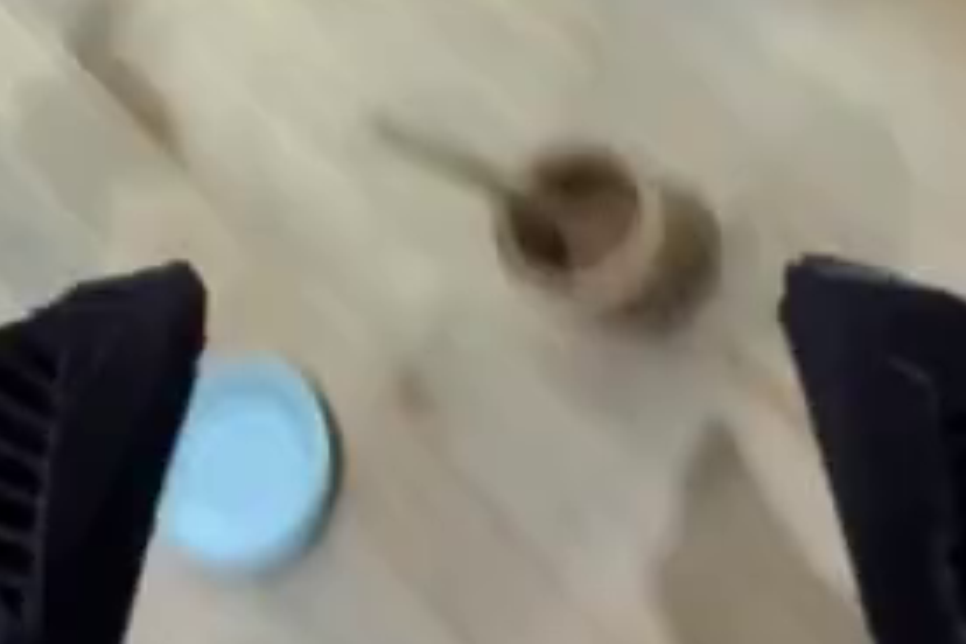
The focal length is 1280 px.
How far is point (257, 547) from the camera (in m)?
0.47
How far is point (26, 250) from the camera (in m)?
0.55
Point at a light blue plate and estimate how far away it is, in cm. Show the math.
Location: (253, 453)
Opposite edges: (223, 568), (287, 365)
Size in the image = sqrt((287 - 223)^2 + (568 - 365)^2) = 213 px
Actual size ≈ 7.9 cm
Depth = focal length * actual size / size in the image = 1280 * 7.9 / 213 = 47.5 cm
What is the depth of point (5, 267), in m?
0.55
